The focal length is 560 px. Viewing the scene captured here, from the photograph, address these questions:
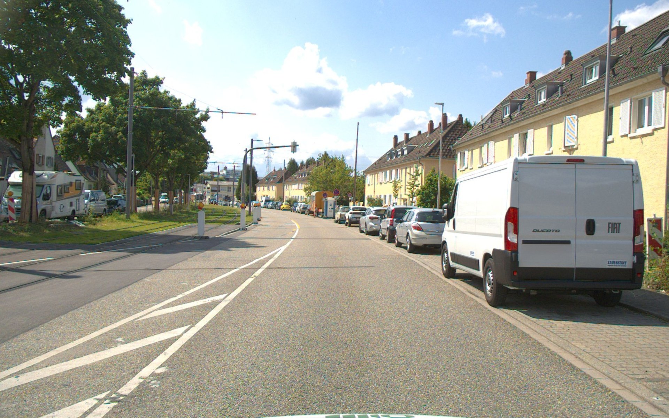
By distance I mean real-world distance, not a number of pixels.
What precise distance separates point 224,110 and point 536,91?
20.6 metres

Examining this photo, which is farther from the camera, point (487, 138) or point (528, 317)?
point (487, 138)

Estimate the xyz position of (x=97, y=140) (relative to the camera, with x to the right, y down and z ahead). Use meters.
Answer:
(-18.88, -4.83, 43.70)

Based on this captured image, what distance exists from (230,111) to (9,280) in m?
29.5

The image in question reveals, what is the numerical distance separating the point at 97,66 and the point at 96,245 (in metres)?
9.42

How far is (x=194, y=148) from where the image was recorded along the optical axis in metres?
67.8

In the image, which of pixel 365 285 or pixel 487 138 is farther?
pixel 487 138

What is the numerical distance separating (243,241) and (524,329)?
55.8ft

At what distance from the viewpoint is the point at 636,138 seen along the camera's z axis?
70.0ft

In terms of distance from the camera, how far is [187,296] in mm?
8993

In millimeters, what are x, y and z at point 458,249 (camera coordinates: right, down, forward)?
(2340, 839, 11142)

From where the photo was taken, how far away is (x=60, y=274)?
11.7 m

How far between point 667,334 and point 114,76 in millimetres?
25676

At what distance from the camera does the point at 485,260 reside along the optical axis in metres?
9.33

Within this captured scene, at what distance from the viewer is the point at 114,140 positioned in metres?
44.2

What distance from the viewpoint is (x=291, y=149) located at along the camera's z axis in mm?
41866

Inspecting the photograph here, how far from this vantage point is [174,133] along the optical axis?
156 feet

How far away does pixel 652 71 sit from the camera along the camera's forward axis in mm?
19863

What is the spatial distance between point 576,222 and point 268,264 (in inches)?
309

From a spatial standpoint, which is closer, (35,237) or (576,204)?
(576,204)

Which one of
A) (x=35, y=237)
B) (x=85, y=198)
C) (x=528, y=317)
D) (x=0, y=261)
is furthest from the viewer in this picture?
(x=85, y=198)

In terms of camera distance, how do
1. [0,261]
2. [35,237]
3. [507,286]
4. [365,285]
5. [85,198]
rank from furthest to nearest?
[85,198], [35,237], [0,261], [365,285], [507,286]

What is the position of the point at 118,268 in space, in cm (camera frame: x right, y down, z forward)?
(-506, 136, 1286)
